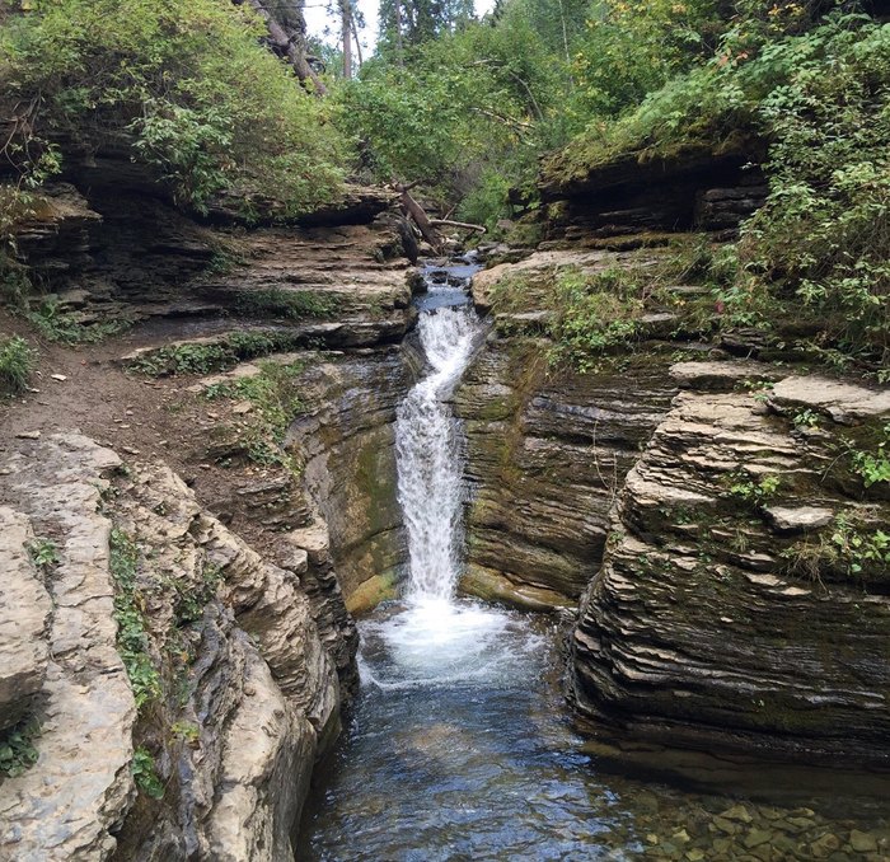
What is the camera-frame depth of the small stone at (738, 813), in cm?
568.4
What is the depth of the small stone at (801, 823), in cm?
551.6
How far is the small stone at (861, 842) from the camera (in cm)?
528.1
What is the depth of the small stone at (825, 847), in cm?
529.3
